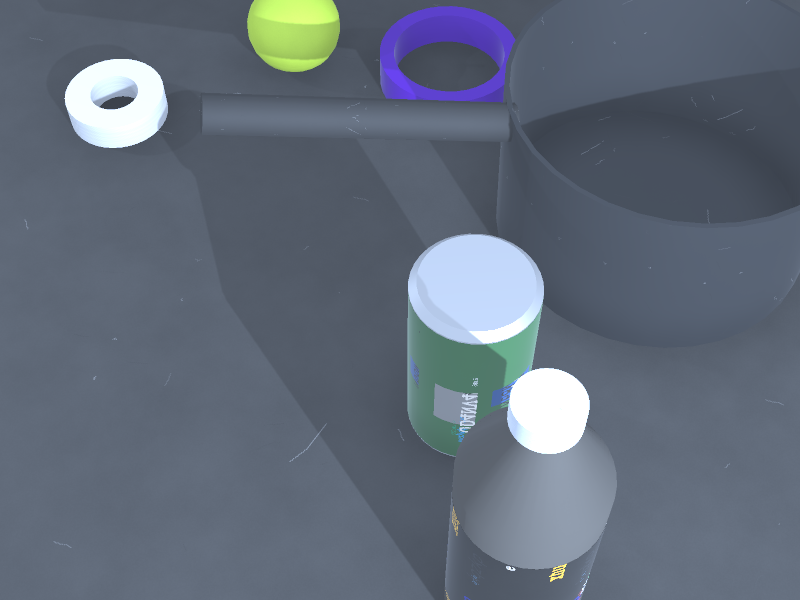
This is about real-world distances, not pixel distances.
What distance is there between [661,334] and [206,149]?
1.061 feet

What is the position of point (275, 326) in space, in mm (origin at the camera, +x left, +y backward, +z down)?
(74, -687, 16)

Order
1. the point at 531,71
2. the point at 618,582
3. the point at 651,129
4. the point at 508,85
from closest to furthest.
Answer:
the point at 618,582 < the point at 508,85 < the point at 531,71 < the point at 651,129

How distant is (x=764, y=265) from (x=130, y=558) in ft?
1.222

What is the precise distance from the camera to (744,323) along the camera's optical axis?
67.5cm

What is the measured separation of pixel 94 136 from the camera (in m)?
0.765

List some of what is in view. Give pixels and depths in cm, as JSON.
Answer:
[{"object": "bottle", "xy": [529, 496], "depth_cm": 44.9}]

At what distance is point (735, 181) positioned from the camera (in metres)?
0.747

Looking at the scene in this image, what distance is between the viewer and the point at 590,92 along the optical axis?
76.4cm

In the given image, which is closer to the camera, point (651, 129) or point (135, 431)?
point (135, 431)

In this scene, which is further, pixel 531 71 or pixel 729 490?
pixel 531 71

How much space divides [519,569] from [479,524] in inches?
1.17

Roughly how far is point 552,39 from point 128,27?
32.5cm

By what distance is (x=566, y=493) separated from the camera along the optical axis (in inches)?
17.71

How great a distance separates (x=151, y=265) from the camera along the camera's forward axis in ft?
2.341

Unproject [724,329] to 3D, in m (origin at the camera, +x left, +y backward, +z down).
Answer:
(-0.189, -0.670, 0.017)

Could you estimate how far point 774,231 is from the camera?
1.954ft

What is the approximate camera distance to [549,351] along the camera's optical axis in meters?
0.676
